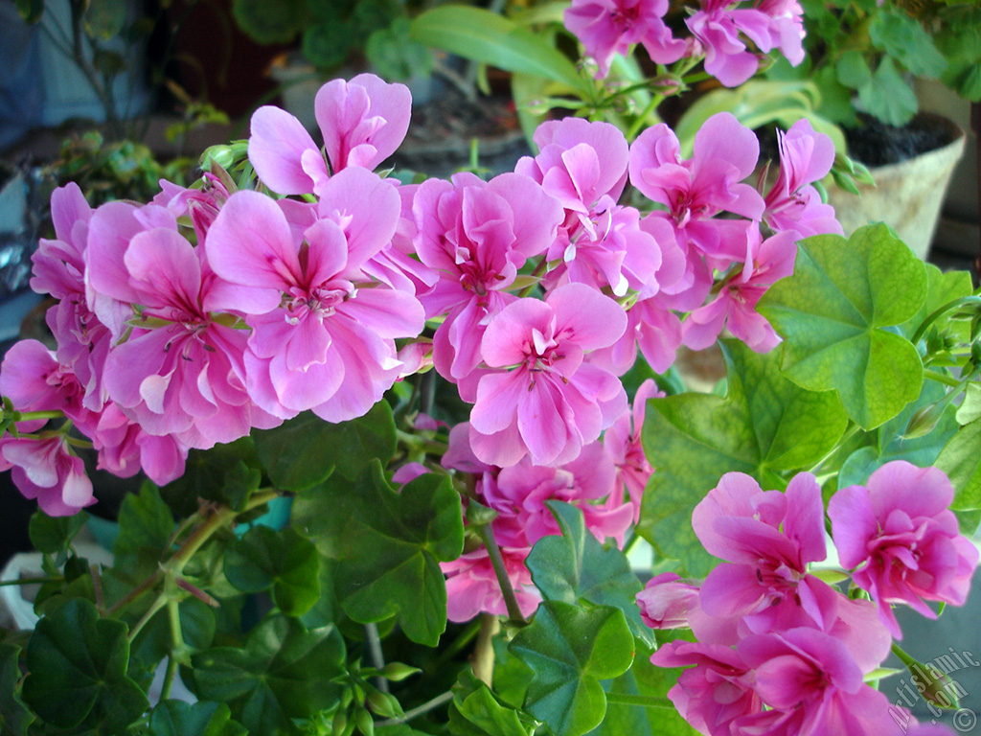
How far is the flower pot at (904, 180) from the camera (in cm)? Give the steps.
Endpoints: (951, 121), (908, 246)
True span ≈ 16.3 cm
Span in pixels = √((951 - 908)² + (246 - 121)²) = 132 px
Focal length ≈ 800 px
Depth = focal length × true span / span in pixels = 800 × 16.3 / 132 = 98.8 cm
